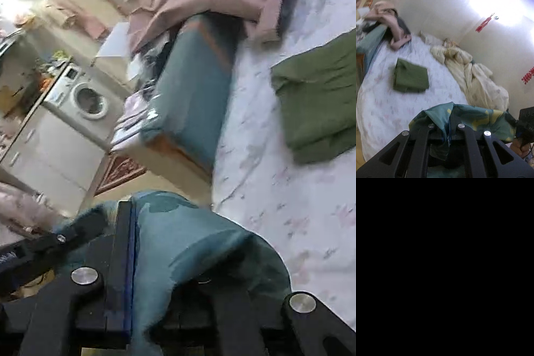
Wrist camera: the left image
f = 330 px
Q1. So how far away from us is the teal footboard @ x=193, y=93 in this picture? A rough figure will do.
A1. roughly 32 inches

Q2. Work out whether the point at x=164, y=39 or the washing machine @ x=86, y=98 is the more distant one.
A2. the washing machine @ x=86, y=98

Q3. Find the distance between the point at x=307, y=279 and the camera. A rough figure will do.
A3. roughly 18 inches

Q4. From this vantage point, how far off is the point at x=105, y=165? A rough figure will do.
A4. roughly 113 inches

Q5. Which is farther away in this picture, the point at x=59, y=7 or the point at x=179, y=342?
A5. the point at x=59, y=7

Q6. distance camera the point at x=293, y=52
A rough figure will do.
A6. roughly 32 inches

Q7. What's the camera's distance to the point at x=355, y=169? A rough figure will do.
A7. roughly 20 inches

Q8. Measure the straight-line distance from the washing machine @ x=86, y=98 to the point at x=59, y=7. A rough figure will do.
A8. roughly 38 inches

